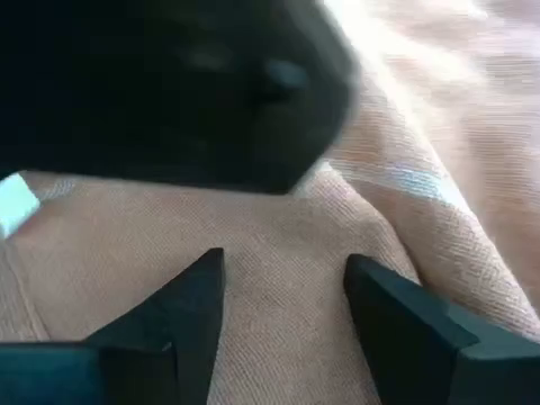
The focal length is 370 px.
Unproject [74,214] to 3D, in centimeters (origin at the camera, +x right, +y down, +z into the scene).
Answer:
(-6.8, 0.4, 12.2)

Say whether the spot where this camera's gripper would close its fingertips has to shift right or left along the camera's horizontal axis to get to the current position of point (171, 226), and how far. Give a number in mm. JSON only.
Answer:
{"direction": "left", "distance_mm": 39}

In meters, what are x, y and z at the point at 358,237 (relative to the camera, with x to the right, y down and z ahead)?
(0.027, 0.011, 0.112)

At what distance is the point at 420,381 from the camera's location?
0.228 ft

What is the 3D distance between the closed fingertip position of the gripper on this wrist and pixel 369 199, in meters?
0.033

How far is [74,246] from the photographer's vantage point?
117mm

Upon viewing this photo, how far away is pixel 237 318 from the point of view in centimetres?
10.4

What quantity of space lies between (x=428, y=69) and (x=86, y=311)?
0.505 ft

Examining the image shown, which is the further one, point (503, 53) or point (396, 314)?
point (503, 53)

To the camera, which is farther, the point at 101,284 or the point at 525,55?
the point at 525,55

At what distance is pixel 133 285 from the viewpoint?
0.111 m

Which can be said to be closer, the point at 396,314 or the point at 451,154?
the point at 396,314

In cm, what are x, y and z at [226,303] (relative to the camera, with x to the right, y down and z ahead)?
(-1.3, 3.0, 10.7)

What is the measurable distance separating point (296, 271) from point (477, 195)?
65 mm

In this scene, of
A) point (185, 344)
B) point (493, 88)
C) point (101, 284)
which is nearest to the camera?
point (185, 344)

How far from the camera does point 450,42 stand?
0.158 metres

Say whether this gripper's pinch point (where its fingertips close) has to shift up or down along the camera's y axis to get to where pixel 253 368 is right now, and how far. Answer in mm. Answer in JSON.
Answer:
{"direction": "down", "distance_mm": 26}

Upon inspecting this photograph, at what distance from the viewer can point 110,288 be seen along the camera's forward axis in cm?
11.1

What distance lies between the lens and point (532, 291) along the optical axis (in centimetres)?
10.5

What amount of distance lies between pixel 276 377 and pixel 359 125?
0.272ft

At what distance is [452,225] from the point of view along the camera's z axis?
0.330ft

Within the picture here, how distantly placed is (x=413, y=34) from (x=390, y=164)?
82 mm

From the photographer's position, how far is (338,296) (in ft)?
0.352

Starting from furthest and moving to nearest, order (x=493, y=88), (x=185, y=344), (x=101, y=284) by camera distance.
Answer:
(x=493, y=88) > (x=101, y=284) > (x=185, y=344)

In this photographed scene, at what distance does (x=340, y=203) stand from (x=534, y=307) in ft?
0.197

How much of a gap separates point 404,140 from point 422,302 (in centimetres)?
5.8

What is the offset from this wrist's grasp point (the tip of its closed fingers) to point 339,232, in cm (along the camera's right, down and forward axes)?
(1.6, -1.0, 0.5)
